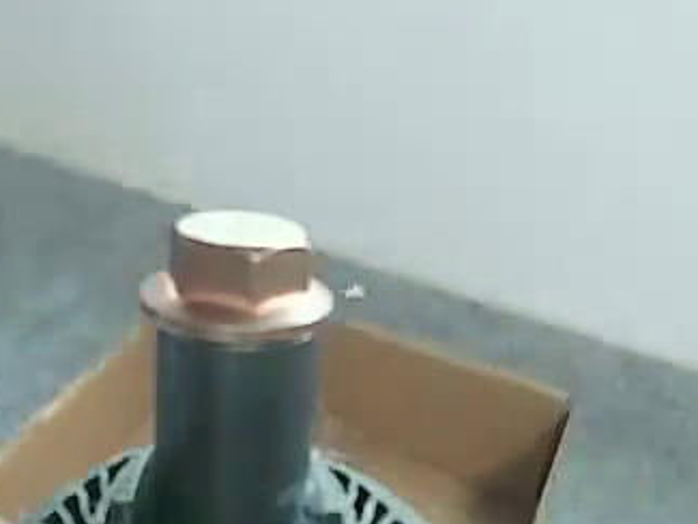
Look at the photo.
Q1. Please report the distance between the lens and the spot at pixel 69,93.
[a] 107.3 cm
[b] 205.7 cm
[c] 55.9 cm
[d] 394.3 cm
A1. c

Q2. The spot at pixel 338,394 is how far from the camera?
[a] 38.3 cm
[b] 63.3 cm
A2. a

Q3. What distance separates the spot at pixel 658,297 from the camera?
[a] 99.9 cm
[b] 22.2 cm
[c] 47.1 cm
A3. c

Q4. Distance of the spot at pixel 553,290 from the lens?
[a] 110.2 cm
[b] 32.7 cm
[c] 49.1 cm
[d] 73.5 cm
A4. c

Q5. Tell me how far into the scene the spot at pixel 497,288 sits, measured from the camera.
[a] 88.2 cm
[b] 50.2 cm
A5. b

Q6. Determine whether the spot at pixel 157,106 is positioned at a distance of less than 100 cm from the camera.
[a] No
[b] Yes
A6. b

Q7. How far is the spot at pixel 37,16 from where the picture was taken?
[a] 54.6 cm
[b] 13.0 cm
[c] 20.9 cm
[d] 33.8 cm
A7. a

